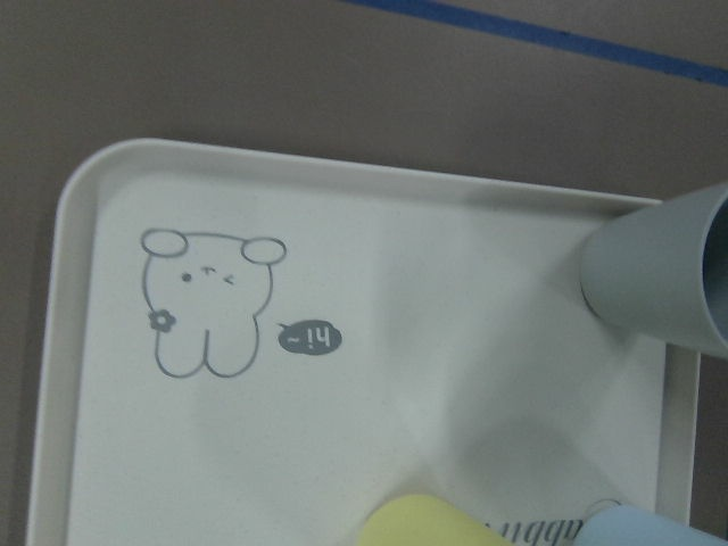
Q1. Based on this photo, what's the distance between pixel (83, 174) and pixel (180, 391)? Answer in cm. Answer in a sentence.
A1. Between pixel (83, 174) and pixel (180, 391), the distance is 9.6 cm.

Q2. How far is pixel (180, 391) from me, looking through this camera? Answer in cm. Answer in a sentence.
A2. The distance between the lens and pixel (180, 391) is 22.4 cm.

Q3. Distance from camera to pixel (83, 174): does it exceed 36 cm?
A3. no

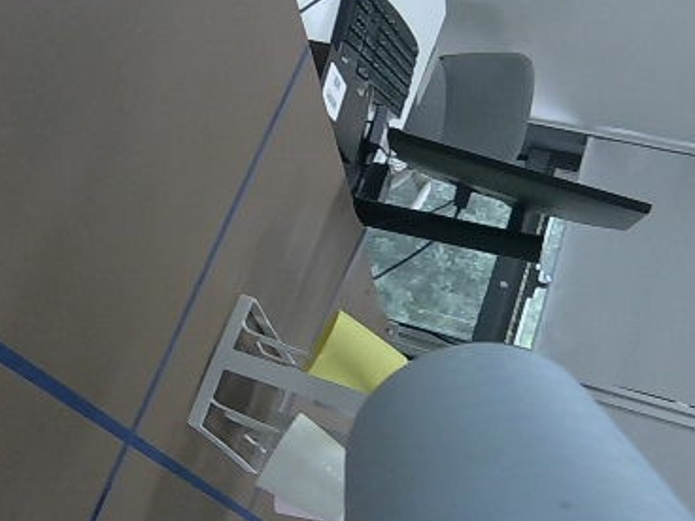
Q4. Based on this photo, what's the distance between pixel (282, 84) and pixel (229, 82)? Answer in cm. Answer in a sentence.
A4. Between pixel (282, 84) and pixel (229, 82), the distance is 11.2 cm.

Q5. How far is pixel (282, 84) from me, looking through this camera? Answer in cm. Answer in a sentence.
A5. The distance between the lens and pixel (282, 84) is 79.4 cm.

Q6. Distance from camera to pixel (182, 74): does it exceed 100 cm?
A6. no

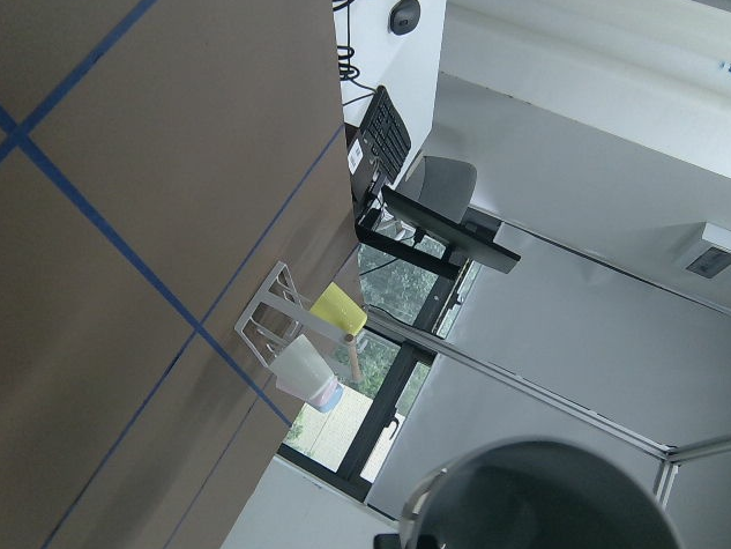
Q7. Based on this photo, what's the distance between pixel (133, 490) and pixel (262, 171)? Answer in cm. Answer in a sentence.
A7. Between pixel (133, 490) and pixel (262, 171), the distance is 47.9 cm.

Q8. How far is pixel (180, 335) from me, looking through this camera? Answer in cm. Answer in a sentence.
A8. The distance between the lens and pixel (180, 335) is 68.4 cm.

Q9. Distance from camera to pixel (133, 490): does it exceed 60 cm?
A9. yes

